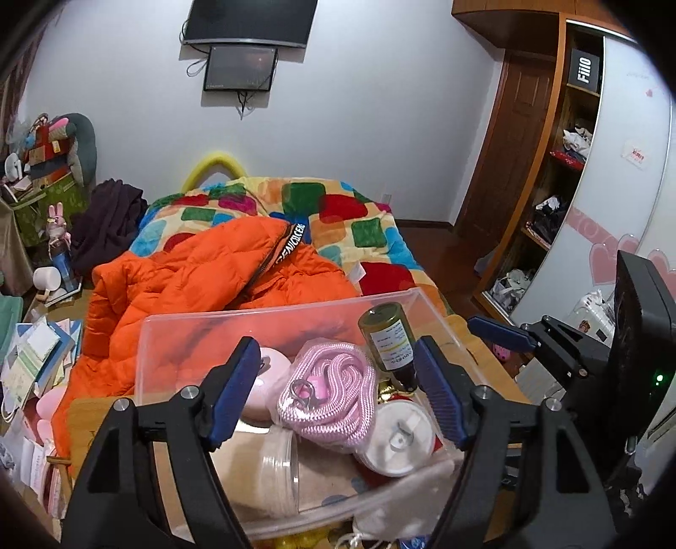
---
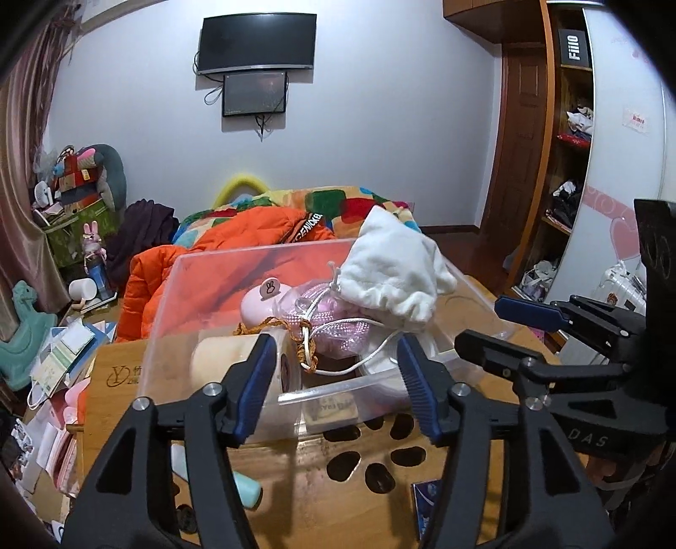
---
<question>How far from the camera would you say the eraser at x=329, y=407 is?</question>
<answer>About 0.5 ft.</answer>
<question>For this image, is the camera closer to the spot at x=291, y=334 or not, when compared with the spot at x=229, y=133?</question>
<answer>Yes</answer>
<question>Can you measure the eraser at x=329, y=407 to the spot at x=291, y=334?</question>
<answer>approx 0.2 ft</answer>
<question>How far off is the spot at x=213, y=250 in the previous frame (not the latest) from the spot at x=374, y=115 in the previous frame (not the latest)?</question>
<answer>Approximately 5.6 ft.</answer>
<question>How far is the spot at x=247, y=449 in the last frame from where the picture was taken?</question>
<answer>Roughly 0.5 ft.</answer>
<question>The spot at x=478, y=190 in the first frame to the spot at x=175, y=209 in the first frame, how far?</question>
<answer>I'd say 7.7 ft.</answer>
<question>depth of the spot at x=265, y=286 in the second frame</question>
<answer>It's 0.7 ft away.</answer>
